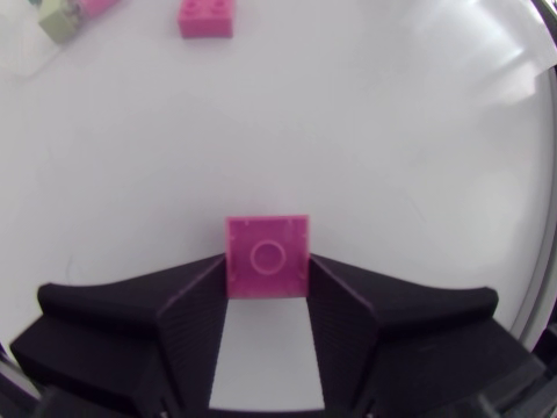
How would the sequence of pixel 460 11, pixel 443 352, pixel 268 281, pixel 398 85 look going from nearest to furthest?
1. pixel 443 352
2. pixel 268 281
3. pixel 398 85
4. pixel 460 11

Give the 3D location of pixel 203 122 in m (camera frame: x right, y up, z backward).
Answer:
(-0.038, 0.044, -0.125)

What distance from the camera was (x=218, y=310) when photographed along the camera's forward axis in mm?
85

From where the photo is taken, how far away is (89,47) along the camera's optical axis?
117mm

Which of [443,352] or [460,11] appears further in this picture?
[460,11]

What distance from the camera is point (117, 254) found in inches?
4.54

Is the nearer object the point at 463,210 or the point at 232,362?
the point at 232,362

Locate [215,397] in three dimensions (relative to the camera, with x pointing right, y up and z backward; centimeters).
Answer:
(-3.4, -10.7, -11.7)

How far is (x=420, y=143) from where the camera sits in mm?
141

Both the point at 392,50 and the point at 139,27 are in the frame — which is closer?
the point at 139,27

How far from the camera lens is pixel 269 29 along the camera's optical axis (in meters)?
0.13

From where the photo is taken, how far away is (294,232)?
0.10m

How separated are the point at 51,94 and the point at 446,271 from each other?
280mm

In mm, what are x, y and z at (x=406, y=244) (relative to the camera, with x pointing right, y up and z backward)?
(72, -21, -136)

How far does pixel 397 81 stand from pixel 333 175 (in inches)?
3.16

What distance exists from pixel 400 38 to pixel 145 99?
6.93 inches

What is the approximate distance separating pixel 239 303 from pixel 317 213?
0.193ft

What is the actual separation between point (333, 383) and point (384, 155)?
0.384 ft

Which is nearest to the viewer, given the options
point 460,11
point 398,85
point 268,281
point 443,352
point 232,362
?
point 443,352

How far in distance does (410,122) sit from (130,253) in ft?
0.57

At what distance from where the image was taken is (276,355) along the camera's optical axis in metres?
0.12

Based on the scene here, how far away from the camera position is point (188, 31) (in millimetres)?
121

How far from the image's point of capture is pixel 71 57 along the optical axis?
0.377 feet
